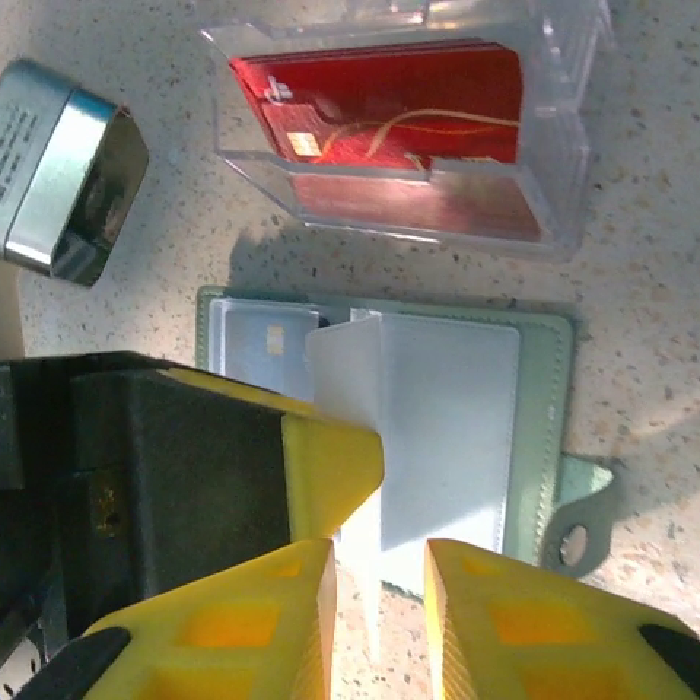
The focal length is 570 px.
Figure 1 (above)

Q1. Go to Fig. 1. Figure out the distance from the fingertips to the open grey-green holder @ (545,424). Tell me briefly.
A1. 8.9 cm away.

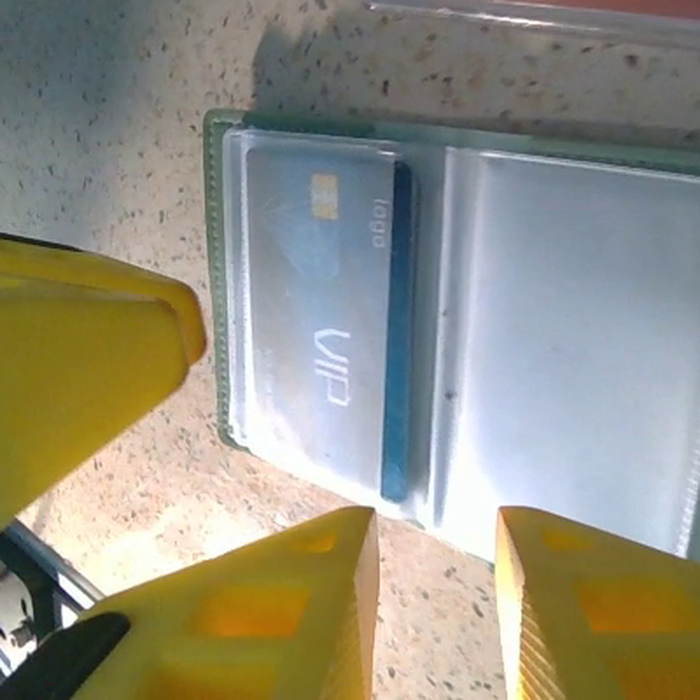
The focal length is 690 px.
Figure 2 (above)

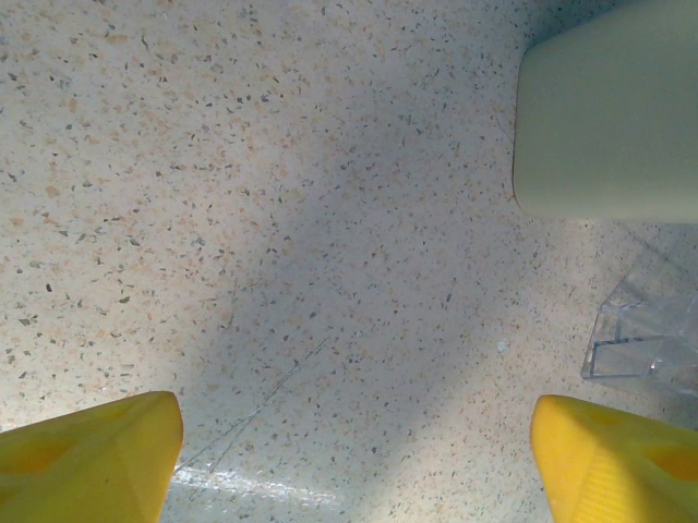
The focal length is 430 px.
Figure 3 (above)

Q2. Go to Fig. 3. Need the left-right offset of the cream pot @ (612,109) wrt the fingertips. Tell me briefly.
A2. That's 13.8 cm to the right.

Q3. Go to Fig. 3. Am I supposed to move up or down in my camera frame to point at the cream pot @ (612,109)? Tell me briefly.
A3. Shift up, then it points at the cream pot @ (612,109).

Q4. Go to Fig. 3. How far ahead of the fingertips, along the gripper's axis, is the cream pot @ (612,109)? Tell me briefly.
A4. 17.6 cm in the pointing direction.

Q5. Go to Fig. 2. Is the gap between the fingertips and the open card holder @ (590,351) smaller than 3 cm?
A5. No

